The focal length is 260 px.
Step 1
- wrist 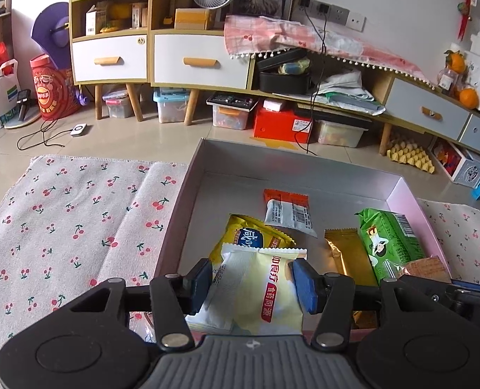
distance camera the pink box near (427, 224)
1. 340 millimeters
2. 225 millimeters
2

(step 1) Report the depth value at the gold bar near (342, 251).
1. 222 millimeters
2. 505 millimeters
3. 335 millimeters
1

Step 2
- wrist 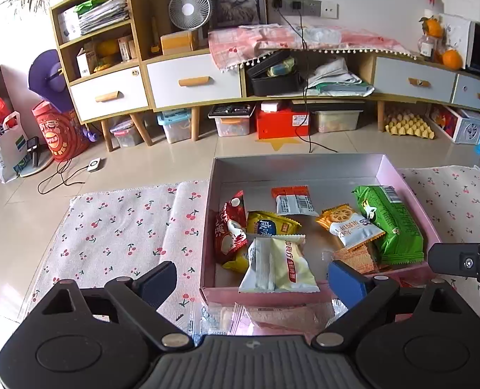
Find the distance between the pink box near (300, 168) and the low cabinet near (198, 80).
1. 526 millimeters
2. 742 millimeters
2

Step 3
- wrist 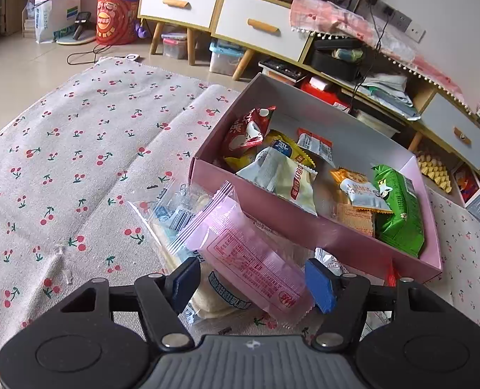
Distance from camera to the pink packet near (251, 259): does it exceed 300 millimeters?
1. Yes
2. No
2

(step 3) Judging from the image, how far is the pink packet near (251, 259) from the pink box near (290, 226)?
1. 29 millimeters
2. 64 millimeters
2

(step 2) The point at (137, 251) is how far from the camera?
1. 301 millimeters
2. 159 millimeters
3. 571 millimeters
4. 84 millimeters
1

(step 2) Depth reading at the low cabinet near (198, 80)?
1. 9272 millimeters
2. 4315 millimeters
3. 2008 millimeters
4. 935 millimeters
4

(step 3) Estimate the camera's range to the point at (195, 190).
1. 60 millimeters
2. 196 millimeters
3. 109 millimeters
2

